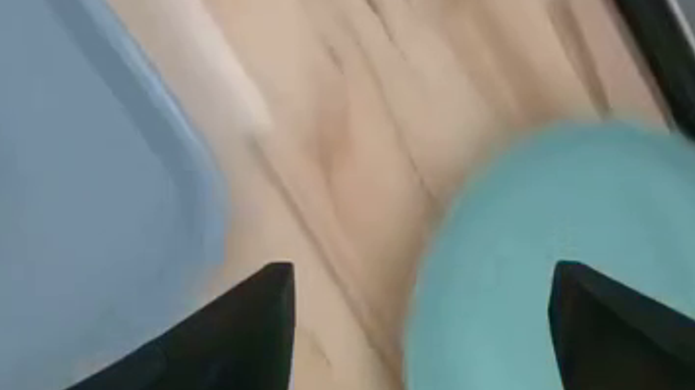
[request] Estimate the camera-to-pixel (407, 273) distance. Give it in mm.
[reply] 360
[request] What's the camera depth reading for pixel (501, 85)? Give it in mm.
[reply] 377
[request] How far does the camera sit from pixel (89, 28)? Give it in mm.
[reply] 310
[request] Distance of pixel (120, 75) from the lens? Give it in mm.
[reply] 314
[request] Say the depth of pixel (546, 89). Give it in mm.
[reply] 386
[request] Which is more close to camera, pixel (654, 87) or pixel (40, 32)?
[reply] pixel (40, 32)
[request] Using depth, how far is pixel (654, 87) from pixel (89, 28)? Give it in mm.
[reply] 342
